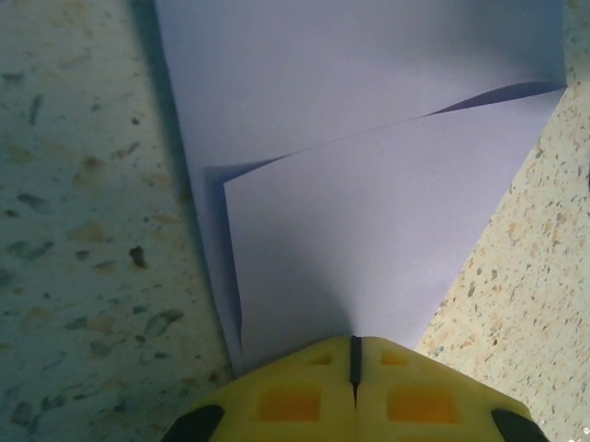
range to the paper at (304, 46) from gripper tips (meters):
0.07
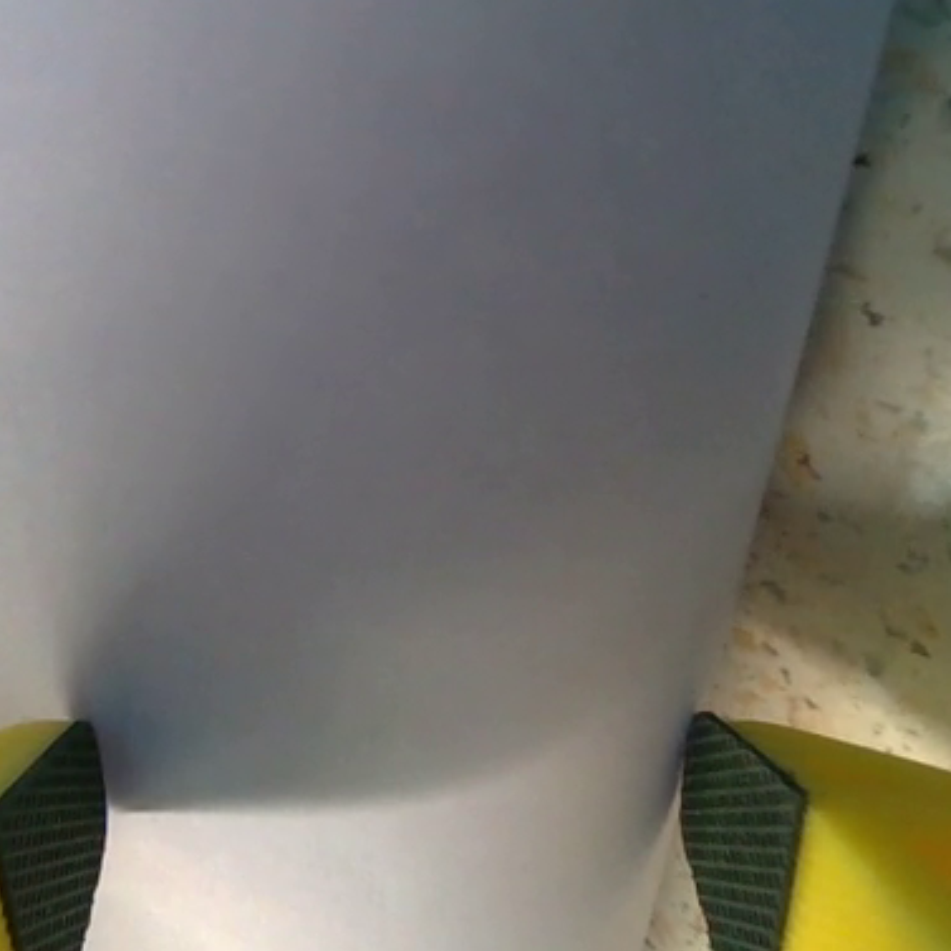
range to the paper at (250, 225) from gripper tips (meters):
0.05
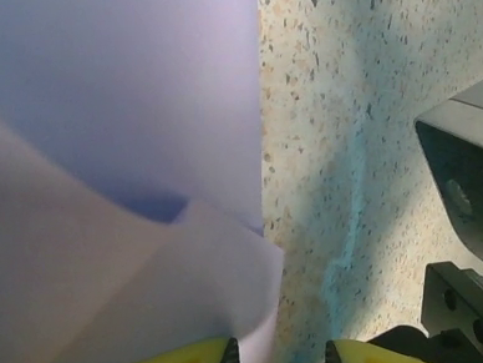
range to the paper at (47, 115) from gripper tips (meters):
0.06
